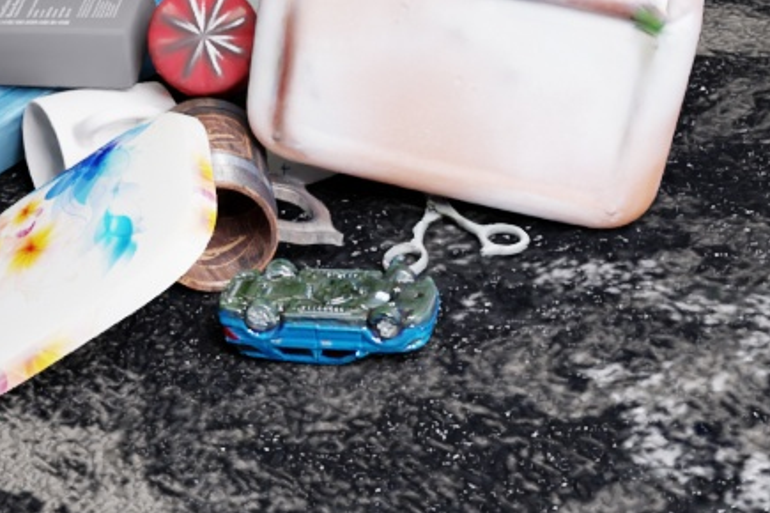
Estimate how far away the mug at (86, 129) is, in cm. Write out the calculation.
Opposite edges: (27, 171), (166, 89)
Actual span: about 10.6 cm
Span in pixels = sqrt((166 - 27)^2 + (171 - 89)^2) = 161 px
Focal length: about 1620 px
Distance = focal length * actual span / span in pixels = 1620 * 10.6 / 161 = 106.7 cm
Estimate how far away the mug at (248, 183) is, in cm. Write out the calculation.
Opposite edges: (217, 98), (217, 292)
Actual span: about 11.9 cm
Span in pixels = 292 - 98 = 194 px
Distance = focal length * actual span / span in pixels = 1620 * 11.9 / 194 = 99.4 cm
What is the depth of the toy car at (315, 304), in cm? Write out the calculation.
Opposite edges: (219, 304), (438, 317)
Actual span: about 11.9 cm
Span in pixels = sqrt((438 - 219)^2 + (317 - 304)^2) = 219 px
Distance = focal length * actual span / span in pixels = 1620 * 11.9 / 219 = 88.0 cm
